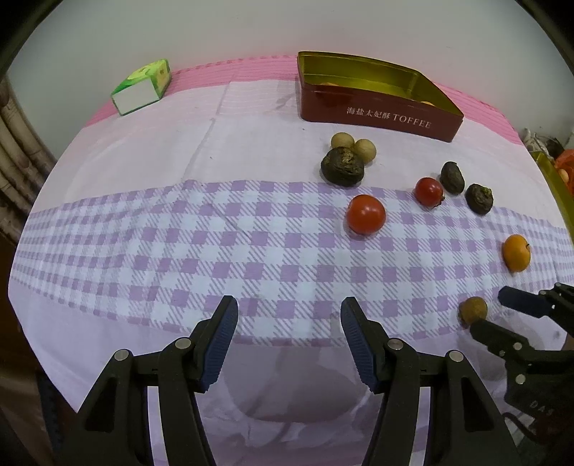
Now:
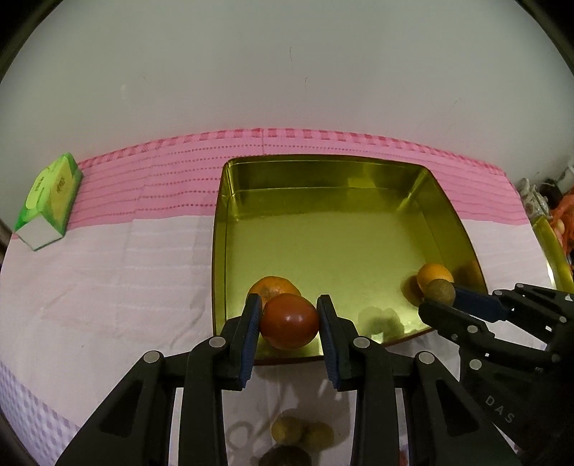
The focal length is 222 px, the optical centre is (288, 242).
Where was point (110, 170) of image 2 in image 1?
[201, 71]
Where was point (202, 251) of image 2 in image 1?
[283, 89]
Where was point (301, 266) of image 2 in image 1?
hidden
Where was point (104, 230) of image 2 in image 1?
[204, 89]
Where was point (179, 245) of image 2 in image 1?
[267, 88]
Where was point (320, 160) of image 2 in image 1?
[352, 59]
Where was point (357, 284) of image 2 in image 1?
hidden
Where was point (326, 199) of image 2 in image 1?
[357, 82]
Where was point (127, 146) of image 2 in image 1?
[212, 62]
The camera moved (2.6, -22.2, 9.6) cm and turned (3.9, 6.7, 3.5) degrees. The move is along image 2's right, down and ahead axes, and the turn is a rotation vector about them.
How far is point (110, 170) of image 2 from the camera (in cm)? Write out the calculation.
Same point in image 1: (201, 71)
Lens distortion: too large to triangulate
Estimated depth ≈ 24.9 cm
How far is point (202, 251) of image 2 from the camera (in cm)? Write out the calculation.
Same point in image 1: (283, 89)
Lens distortion: too large to triangulate
Estimated depth ≈ 19.7 cm
